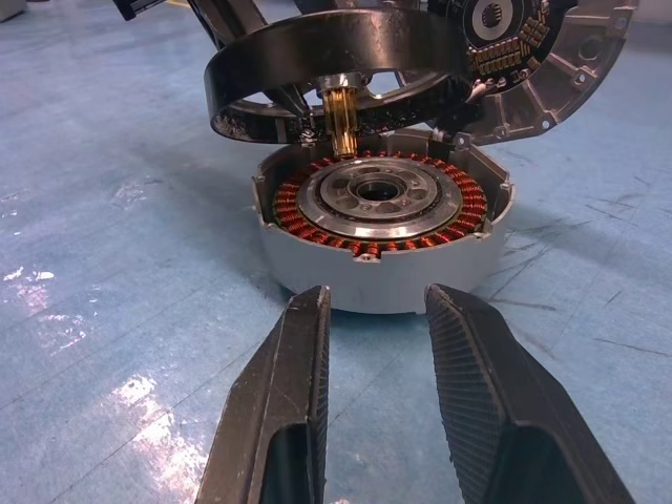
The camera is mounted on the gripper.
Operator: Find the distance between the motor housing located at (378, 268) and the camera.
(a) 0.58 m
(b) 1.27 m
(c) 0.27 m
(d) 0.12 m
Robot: (d)
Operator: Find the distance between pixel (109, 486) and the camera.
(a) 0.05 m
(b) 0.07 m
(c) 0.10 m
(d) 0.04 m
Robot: (c)
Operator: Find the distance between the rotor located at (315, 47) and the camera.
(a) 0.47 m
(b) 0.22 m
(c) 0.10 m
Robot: (c)
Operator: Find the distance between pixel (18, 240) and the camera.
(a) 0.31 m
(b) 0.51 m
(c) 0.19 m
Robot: (c)
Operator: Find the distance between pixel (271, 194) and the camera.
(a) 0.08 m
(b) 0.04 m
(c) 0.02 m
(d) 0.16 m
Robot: (d)
